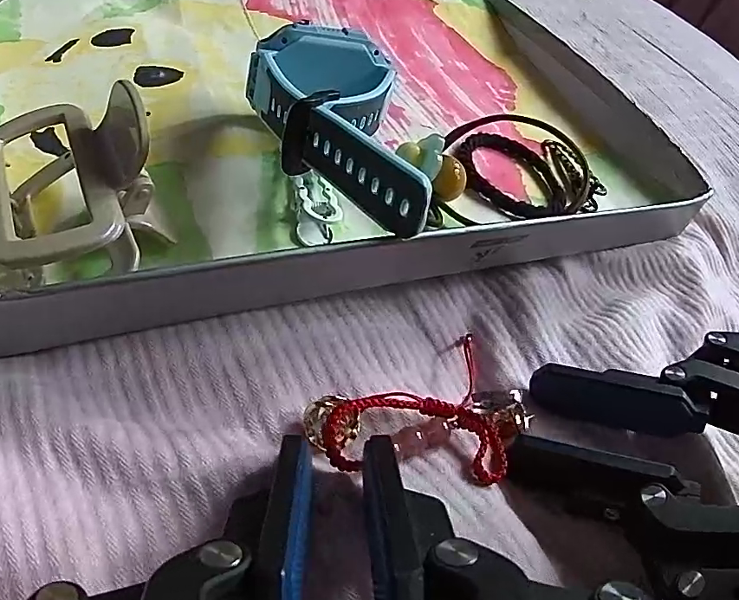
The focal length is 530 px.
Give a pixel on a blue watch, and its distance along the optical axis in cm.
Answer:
[318,104], 14.9 cm

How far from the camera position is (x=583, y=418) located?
0.159 meters

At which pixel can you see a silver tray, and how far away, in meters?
[188, 290], 0.125 meters

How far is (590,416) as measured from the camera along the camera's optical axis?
15.7cm

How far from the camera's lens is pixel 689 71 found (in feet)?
1.214

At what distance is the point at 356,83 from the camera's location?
190 millimetres

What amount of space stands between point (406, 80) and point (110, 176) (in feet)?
0.625

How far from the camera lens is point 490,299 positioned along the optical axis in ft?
0.642

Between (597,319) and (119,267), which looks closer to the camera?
(119,267)

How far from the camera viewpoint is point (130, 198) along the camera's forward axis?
133 millimetres

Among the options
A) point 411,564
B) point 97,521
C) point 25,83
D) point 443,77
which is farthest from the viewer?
point 443,77

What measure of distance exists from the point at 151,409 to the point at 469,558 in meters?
0.087

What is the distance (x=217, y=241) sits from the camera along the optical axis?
6.39 inches

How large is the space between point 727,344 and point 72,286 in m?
0.202

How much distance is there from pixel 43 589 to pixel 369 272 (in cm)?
11.8

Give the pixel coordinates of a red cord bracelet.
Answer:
(413, 420)

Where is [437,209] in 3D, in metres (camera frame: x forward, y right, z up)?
(0.197, 0.025, 0.034)

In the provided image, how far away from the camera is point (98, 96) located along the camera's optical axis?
7.52 inches

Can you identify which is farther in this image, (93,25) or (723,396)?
(93,25)

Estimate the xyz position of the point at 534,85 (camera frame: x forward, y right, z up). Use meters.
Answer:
(0.312, 0.107, 0.138)
